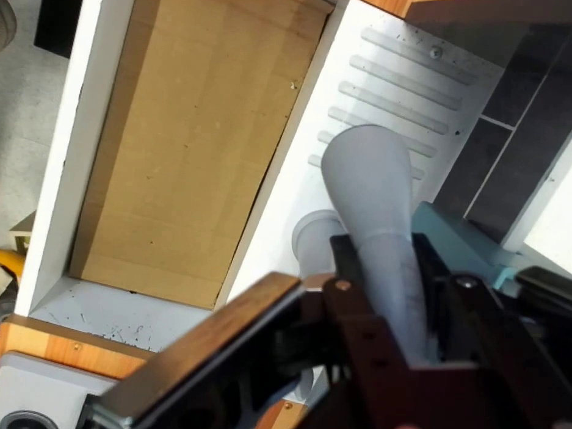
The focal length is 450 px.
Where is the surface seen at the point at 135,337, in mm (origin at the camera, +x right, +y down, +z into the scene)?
(-135, 111, 411)

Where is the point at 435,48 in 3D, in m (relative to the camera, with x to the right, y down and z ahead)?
(0.097, -0.108, 0.287)

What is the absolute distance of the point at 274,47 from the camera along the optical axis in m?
0.385

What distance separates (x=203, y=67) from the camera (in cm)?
38.7

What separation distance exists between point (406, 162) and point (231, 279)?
10.22 inches

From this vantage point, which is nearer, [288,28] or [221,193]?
[288,28]

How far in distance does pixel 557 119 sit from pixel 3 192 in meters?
0.996

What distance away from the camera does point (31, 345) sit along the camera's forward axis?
15.03 inches

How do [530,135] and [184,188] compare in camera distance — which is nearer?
[530,135]

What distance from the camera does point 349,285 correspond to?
0.411 feet

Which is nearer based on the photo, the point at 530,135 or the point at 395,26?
the point at 530,135

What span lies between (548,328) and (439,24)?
0.592 feet

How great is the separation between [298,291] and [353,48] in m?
0.216

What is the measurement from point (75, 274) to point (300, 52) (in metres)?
0.301

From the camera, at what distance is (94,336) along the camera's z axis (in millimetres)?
394

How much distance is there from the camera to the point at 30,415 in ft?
1.266

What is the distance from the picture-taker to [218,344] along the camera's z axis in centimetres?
10.0

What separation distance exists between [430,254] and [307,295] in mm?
49

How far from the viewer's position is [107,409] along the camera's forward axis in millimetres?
83

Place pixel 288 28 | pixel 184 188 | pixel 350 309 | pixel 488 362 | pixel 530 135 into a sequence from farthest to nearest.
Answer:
pixel 184 188 > pixel 288 28 > pixel 530 135 > pixel 350 309 > pixel 488 362

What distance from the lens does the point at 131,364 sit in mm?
392

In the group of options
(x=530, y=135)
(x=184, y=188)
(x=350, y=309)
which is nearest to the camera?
(x=350, y=309)

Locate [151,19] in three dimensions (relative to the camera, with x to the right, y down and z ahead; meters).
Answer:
(-0.108, -0.157, 0.366)
